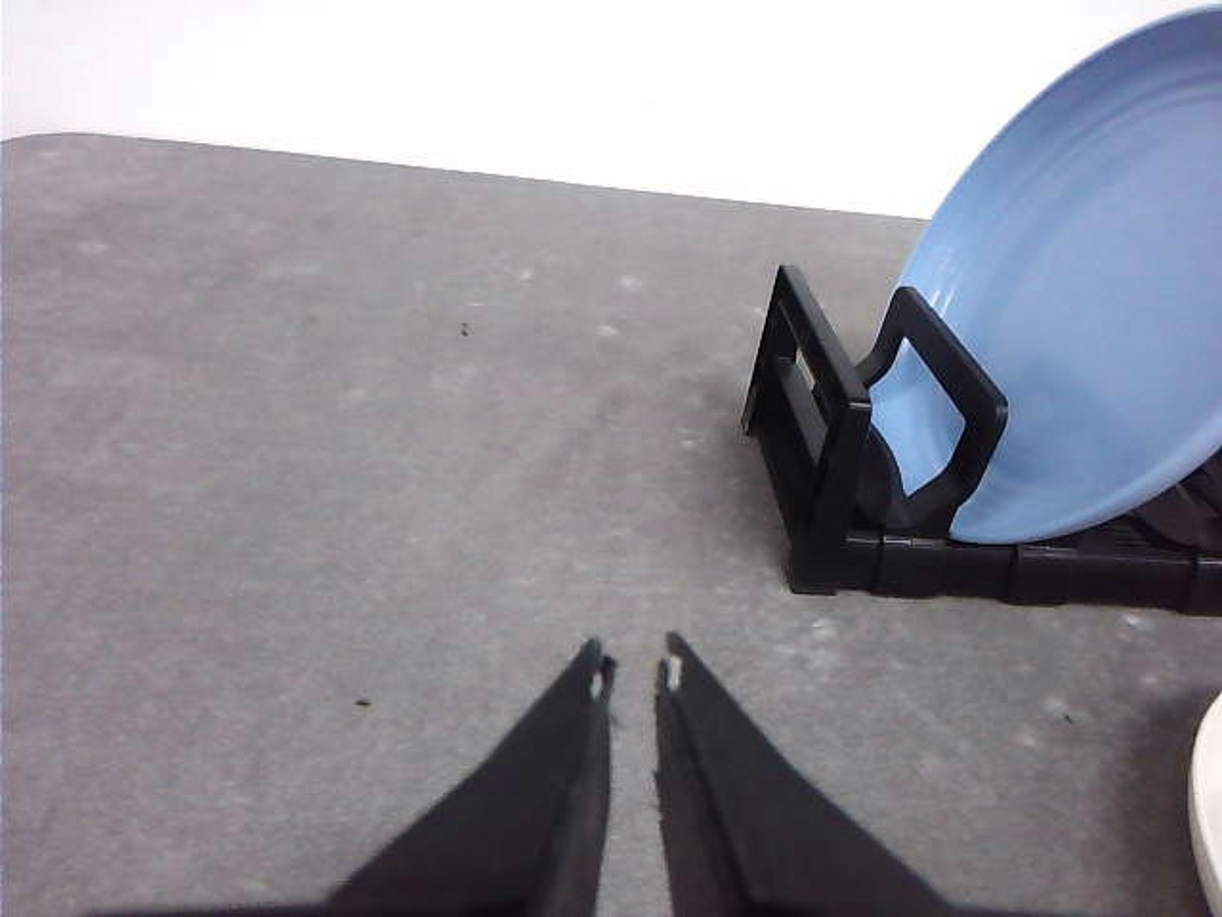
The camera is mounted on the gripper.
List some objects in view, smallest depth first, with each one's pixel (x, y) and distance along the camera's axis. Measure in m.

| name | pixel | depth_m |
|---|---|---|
| black dish rack | [848, 520] | 0.303 |
| blue plate | [1077, 258] | 0.341 |

